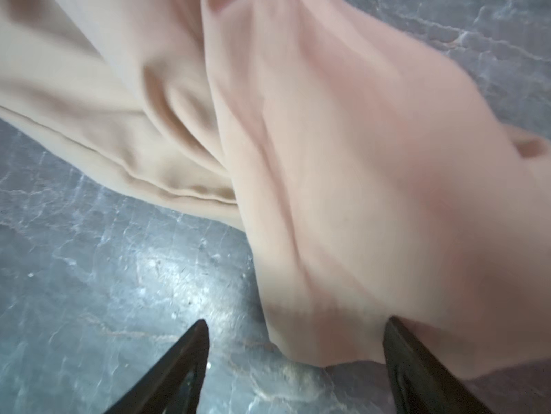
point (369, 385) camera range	0.117 m
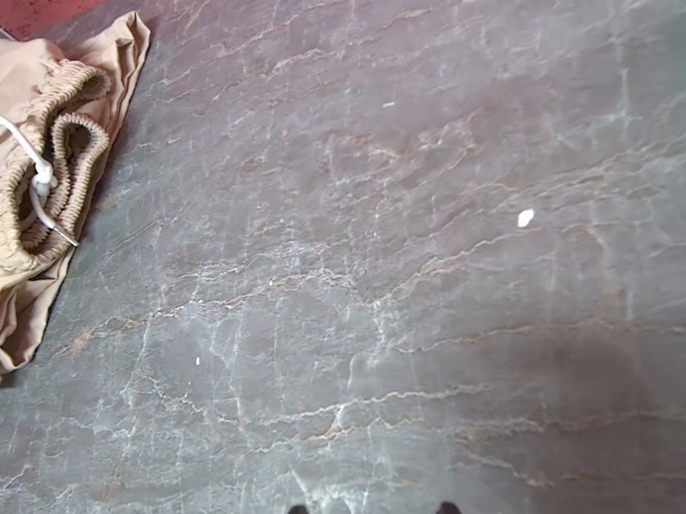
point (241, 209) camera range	0.252 m
